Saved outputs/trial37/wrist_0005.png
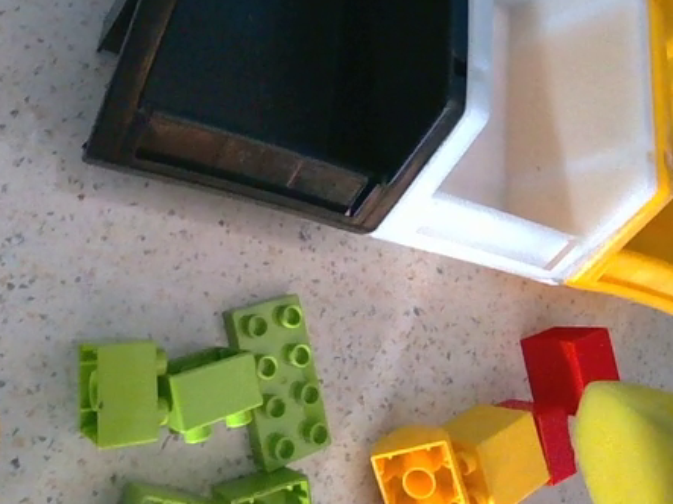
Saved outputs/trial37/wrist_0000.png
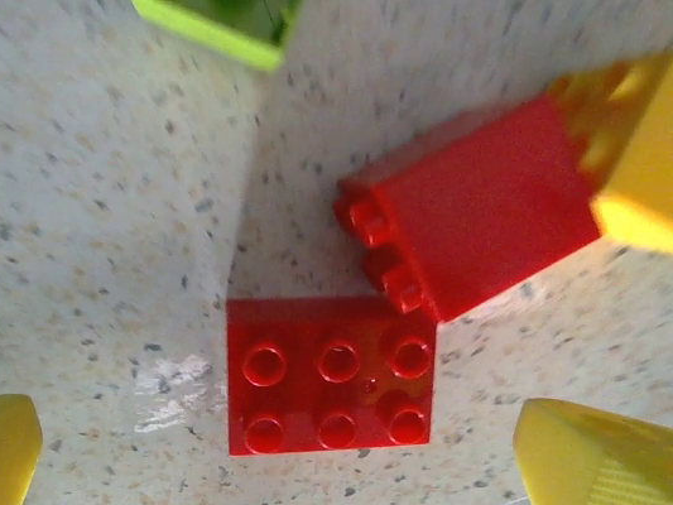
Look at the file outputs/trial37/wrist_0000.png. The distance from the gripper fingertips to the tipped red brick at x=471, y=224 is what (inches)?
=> about 2.1 inches
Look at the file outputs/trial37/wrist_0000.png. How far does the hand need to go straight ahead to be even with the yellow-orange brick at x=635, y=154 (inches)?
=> about 1.1 inches
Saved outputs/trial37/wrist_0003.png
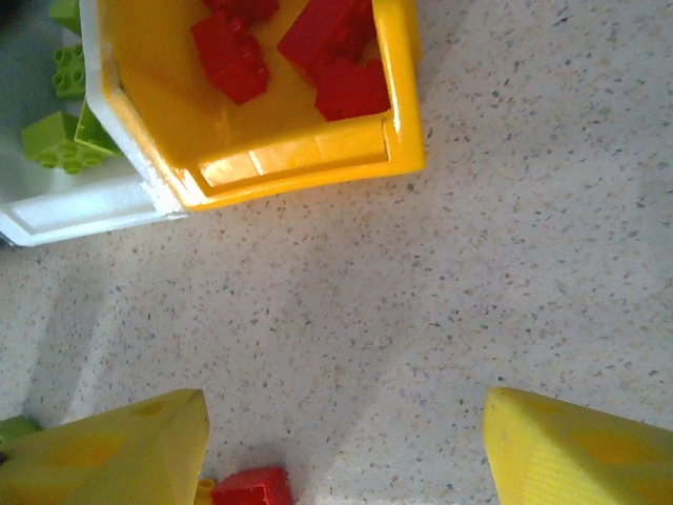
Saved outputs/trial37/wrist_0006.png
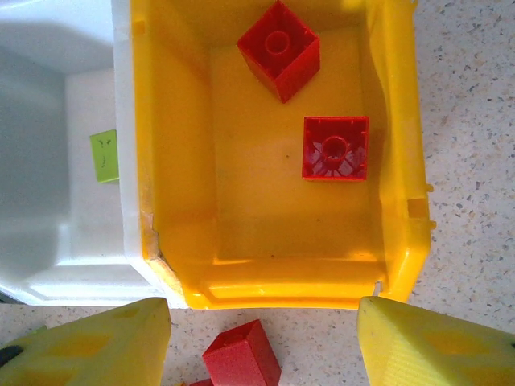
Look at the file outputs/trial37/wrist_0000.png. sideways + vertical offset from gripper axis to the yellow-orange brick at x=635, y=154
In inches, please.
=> right by 2.8 inches; up by 1.8 inches
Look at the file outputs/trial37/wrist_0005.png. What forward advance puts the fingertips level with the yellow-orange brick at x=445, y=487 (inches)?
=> about 3.8 inches
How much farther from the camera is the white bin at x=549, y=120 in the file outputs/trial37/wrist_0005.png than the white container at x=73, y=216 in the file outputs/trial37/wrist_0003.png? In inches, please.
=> 3.9 inches
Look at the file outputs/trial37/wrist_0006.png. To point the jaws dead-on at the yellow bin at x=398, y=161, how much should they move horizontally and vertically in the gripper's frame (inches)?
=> right by 2.1 inches; up by 1.2 inches
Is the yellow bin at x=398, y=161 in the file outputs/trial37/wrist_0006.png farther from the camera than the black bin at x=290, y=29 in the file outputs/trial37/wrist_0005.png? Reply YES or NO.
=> NO
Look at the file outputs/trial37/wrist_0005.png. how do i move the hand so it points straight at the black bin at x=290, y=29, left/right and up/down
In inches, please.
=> right by 0.1 inches; up by 0.6 inches
